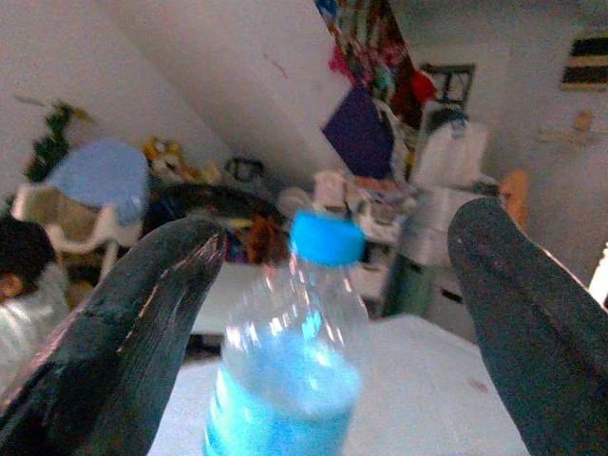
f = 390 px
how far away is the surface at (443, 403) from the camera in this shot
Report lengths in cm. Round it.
about 41 cm

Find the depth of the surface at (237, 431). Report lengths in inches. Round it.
about 5 in

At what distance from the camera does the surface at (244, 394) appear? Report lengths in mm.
about 139 mm

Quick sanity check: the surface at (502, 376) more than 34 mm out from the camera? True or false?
true

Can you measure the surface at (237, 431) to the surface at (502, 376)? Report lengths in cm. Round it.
about 10 cm

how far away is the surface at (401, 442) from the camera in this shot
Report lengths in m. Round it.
about 0.33 m

